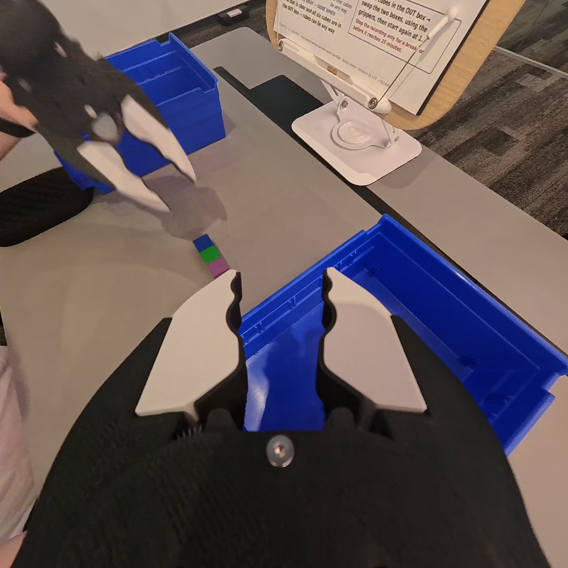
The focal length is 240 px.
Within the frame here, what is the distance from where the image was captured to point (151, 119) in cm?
24.7

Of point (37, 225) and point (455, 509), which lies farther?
point (37, 225)

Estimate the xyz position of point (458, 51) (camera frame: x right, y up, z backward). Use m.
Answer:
(0.171, 0.228, -0.234)

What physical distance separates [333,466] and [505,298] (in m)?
0.407

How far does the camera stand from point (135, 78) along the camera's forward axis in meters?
0.492

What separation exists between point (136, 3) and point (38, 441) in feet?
10.216

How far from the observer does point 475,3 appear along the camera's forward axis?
0.702 feet

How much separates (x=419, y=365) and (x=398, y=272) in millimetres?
256

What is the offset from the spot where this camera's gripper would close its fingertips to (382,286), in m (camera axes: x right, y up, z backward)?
(0.143, -0.010, -0.199)

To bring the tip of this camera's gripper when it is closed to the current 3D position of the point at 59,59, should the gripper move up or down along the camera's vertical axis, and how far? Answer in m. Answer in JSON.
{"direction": "up", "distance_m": 0.180}

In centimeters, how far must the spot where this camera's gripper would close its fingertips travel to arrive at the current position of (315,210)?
29.4

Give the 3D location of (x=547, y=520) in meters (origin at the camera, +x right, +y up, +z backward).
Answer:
(0.262, -0.235, -0.237)

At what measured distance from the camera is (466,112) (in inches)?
61.39

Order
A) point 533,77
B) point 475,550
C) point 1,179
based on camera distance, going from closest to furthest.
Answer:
point 475,550 → point 1,179 → point 533,77

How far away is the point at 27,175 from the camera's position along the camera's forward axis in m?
0.485

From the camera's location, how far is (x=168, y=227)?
412 millimetres

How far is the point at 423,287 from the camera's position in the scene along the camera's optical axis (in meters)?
0.283

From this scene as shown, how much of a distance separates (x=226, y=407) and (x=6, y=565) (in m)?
0.379

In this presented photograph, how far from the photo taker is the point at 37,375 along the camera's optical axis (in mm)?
325

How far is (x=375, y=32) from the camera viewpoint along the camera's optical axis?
0.277 meters

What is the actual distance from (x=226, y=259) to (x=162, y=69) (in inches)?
18.15

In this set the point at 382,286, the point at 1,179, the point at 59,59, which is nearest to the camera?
the point at 59,59

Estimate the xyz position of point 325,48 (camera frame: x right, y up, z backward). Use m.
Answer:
(0.056, 0.321, -0.324)

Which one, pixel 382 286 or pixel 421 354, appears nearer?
pixel 421 354

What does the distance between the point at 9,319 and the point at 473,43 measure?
2.209 ft

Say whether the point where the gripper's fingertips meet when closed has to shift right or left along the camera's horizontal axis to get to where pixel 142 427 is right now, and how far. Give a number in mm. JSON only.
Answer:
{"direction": "left", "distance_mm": 33}

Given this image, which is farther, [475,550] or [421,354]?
[421,354]
